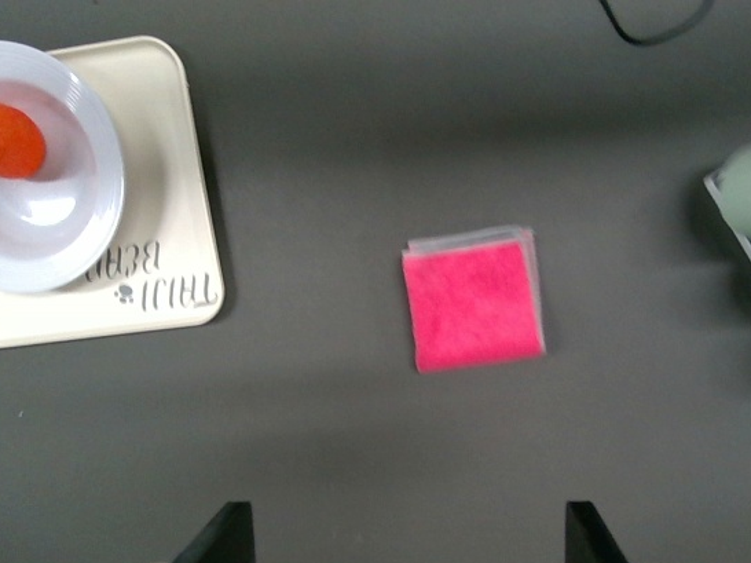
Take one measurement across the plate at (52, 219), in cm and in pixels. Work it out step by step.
True span ≈ 20.4 cm
Edge pixels: (57, 61), (57, 287)
Span in pixels = 287 - 61 = 226 px
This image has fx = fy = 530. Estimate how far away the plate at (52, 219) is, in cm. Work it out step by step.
Distance = focal length · true span / span in pixels = 530 · 20.4 / 226 = 47.8 cm
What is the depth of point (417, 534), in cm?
55.3
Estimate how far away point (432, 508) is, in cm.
54.8
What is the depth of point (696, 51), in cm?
46.7
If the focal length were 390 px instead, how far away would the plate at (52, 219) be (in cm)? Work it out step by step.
Distance = focal length · true span / span in pixels = 390 · 20.4 / 226 = 35.2 cm
